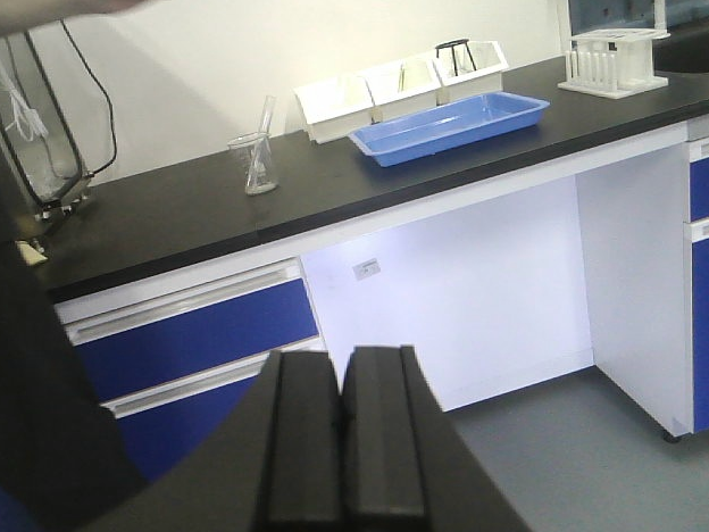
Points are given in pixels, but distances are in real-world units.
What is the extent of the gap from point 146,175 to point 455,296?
2.730 ft

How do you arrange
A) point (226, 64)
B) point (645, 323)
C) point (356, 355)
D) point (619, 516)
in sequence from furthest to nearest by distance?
point (226, 64) > point (645, 323) > point (619, 516) > point (356, 355)

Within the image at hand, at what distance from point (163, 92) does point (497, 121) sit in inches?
35.44

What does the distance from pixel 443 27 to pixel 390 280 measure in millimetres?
704

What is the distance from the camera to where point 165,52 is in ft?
4.54

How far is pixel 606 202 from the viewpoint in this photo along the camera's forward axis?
1.19 metres

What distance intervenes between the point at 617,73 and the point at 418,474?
3.636ft

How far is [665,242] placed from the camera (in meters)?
1.05

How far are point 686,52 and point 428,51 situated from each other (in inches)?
24.80

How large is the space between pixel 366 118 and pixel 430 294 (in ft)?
1.44

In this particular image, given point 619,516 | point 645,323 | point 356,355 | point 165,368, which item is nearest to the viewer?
point 356,355

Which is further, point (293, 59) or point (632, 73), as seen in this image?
point (293, 59)

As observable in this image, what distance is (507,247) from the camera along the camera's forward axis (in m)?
1.32

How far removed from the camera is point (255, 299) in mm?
879

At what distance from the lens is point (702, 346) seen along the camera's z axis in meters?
1.07

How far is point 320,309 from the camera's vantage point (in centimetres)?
129.4

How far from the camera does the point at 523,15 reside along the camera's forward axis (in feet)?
4.88

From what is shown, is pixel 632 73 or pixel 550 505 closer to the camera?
pixel 632 73

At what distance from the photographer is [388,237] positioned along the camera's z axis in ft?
4.13

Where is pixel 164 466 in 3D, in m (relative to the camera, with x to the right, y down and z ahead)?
(-0.325, 0.342, 0.967)

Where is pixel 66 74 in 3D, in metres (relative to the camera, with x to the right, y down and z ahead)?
(-0.718, -0.478, 1.363)

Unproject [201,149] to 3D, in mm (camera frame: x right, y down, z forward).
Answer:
(-411, -315, 1481)

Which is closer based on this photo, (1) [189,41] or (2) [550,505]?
(2) [550,505]
